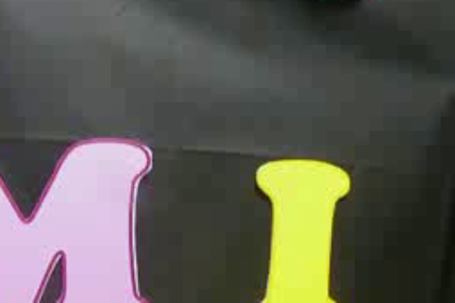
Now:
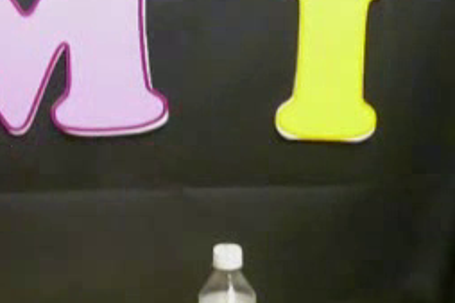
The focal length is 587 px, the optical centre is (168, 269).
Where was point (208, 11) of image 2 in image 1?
[190, 216]
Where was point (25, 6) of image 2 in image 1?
[26, 212]
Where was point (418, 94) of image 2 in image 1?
[378, 281]
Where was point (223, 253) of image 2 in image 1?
out of view
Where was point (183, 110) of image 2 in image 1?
out of view
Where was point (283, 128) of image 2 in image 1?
out of view
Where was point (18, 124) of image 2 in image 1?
out of view
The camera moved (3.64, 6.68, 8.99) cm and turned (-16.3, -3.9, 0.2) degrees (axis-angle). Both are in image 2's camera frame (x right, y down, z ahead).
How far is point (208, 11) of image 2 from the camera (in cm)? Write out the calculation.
In image 1: (190, 216)
Lens distortion: too large to triangulate
Estimated depth: about 73.2 cm
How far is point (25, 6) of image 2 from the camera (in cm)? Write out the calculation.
In image 1: (26, 212)
Lens distortion: too large to triangulate
Estimated depth: about 68.8 cm
